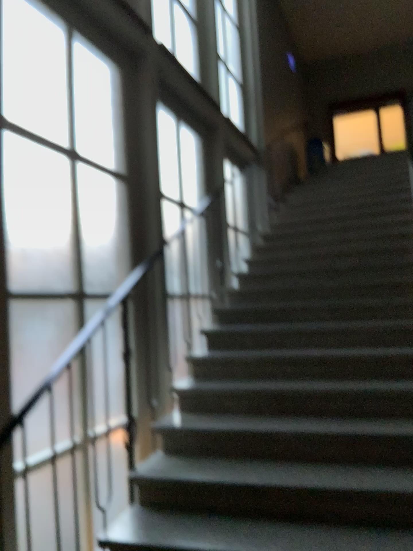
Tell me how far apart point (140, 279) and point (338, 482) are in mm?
1621

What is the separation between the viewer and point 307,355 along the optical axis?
312 centimetres

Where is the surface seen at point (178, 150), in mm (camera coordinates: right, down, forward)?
(-258, -1135, 4480)

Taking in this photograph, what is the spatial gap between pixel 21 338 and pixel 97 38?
2.21 m

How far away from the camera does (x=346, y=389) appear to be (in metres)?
2.81

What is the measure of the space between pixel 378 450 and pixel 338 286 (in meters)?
1.75

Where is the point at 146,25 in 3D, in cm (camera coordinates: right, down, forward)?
(-45, -186, 359)

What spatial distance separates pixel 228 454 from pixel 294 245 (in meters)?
2.75

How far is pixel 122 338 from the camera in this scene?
338 cm

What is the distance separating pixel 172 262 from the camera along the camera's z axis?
4367mm

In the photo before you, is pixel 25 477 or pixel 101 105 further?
pixel 101 105

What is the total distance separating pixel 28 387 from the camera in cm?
203

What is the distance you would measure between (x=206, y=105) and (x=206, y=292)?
1.95m

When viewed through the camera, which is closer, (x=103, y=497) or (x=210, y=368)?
(x=103, y=497)

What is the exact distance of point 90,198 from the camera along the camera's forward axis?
123 inches

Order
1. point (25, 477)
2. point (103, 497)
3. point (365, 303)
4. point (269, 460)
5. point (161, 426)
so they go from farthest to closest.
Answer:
point (365, 303), point (161, 426), point (269, 460), point (103, 497), point (25, 477)

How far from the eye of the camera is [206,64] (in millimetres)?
4766

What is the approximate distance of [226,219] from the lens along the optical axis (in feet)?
15.8

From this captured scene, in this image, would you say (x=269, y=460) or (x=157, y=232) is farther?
(x=157, y=232)

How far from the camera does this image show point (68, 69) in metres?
2.96

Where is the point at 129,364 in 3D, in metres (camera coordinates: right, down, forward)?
(-0.56, 0.69, 3.42)

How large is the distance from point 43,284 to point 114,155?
4.95ft

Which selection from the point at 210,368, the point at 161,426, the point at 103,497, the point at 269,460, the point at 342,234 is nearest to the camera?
the point at 103,497
